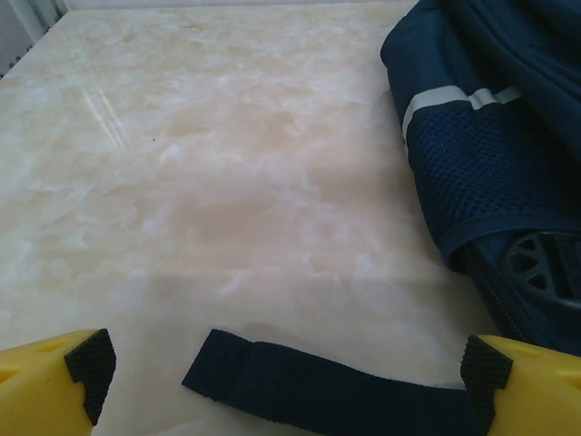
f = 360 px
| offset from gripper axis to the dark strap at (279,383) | left: 0.3 cm / down: 4.5 cm |
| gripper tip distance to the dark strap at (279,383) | 5.3 cm |
